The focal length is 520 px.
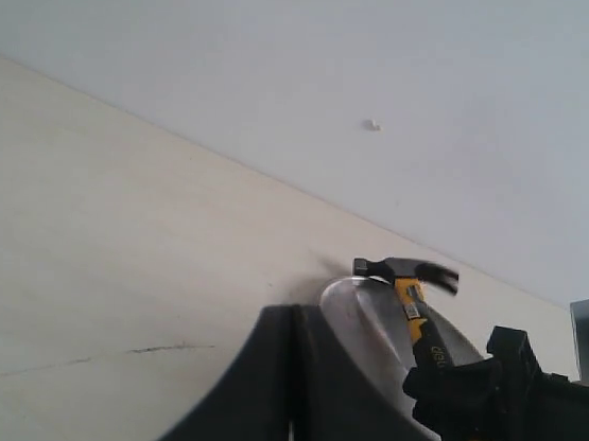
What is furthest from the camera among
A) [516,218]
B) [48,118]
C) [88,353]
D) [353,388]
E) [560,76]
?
[516,218]

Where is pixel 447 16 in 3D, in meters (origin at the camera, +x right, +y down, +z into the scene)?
(0.165, -0.221, 0.564)

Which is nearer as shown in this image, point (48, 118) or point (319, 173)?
point (48, 118)

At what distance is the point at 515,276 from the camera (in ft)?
2.45

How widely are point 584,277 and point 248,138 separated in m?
0.50

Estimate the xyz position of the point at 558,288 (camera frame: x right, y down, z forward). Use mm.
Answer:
(375, 97, 755)

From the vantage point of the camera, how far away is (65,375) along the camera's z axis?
0.32 metres

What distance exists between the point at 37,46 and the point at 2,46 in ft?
0.14

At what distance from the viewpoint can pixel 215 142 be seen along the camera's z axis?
2.167ft

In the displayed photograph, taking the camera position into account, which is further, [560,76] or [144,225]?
[560,76]

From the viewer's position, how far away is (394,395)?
442 millimetres

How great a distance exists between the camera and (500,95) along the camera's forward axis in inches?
23.97

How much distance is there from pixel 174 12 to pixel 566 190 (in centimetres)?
52.4

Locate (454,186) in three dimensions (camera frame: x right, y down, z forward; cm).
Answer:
(20.7, -4.5, 67.6)

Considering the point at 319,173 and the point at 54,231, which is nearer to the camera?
the point at 54,231

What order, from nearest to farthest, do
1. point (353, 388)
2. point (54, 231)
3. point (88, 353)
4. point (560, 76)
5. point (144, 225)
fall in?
point (353, 388), point (88, 353), point (54, 231), point (144, 225), point (560, 76)

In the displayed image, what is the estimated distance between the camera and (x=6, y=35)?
1.972 feet

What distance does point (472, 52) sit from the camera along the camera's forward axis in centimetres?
58.4

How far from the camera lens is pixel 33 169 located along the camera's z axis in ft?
1.54

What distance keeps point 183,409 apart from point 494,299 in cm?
48.9

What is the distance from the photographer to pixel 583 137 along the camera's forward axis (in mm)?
632

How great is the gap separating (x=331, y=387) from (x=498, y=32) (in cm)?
58.2

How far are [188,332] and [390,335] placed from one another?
21.0 cm
